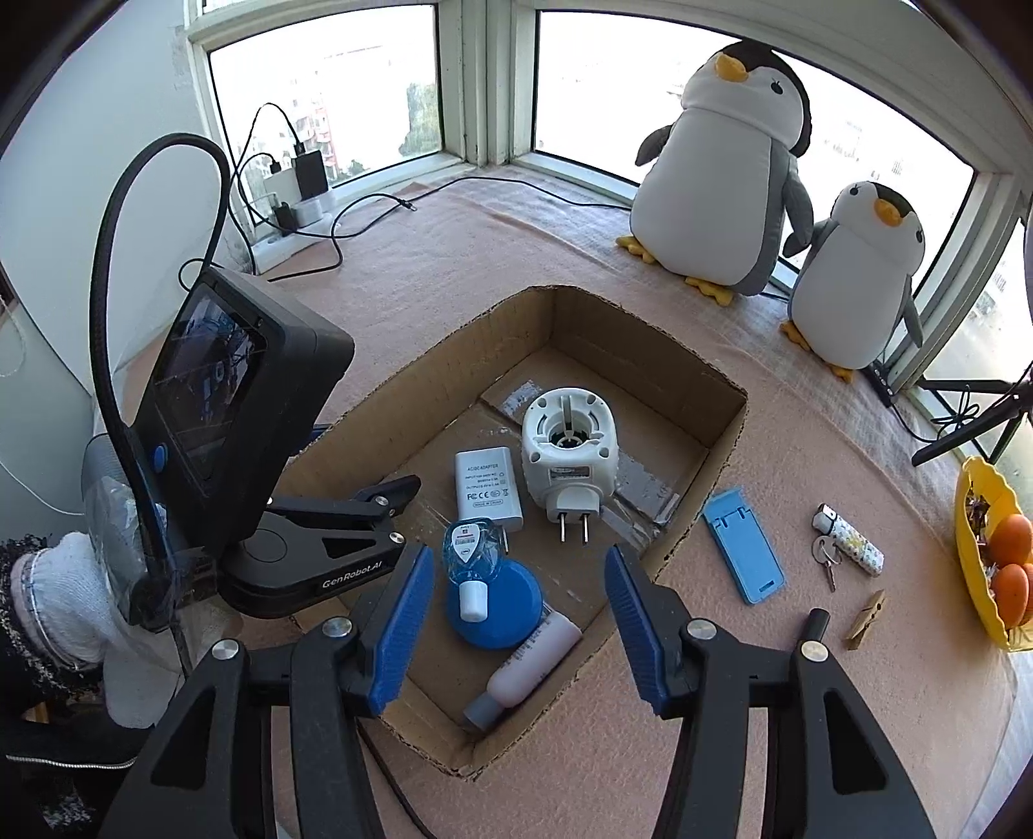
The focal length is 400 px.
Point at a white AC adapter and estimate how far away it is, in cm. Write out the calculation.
Location: (485, 488)
Edge pixels: (456, 493), (517, 487)
Size in the image = sqrt((517 - 456)**2 + (493 - 487)**2) = 61 px
Actual size ~ 3.4 cm
Distance from the camera = focal length * actual size / size in the image = 400 * 3.4 / 61 = 22.3 cm
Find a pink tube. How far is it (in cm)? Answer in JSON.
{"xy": [536, 659], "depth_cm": 17.3}
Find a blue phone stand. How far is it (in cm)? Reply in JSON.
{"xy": [743, 549], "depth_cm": 22.4}
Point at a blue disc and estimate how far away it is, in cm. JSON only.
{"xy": [511, 614], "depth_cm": 18.7}
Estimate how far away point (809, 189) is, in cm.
29.0
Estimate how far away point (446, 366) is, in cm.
24.4
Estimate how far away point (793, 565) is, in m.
0.22
